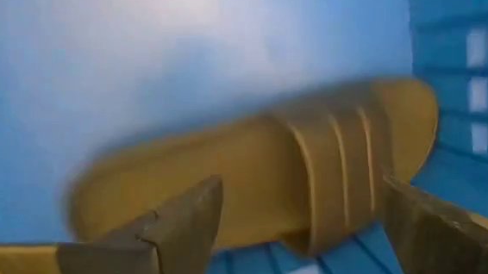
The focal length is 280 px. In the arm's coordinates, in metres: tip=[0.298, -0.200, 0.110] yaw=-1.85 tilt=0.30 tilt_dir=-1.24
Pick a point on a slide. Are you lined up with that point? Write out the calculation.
Slide: pixel (281, 180)
Where the gripper would land: (261, 158)
Error right in the picture ≈ 0.013 m
Error up in the picture ≈ -0.015 m
Picture right, in the arm's axes = (cos(yaw), sin(yaw)) = (cos(-1.85), sin(-1.85)) = (-0.276, -0.961)
Picture up, in the arm's axes = (-sin(yaw), cos(yaw)) = (0.961, -0.276)
Move = error right * picture right + error up * picture up = 0.013 * (-0.276, -0.961) + (-0.015) * (0.961, -0.276) = (-0.018, -0.008) m
Goal = tip + move = (0.298, -0.200) + (-0.018, -0.008) = (0.280, -0.208) m
Length of the move = sqrt((-0.018)^2 + (-0.008)^2) = 0.01970 m
Lined up (within 0.02 m)? 0.01970 < 0.02, so yes
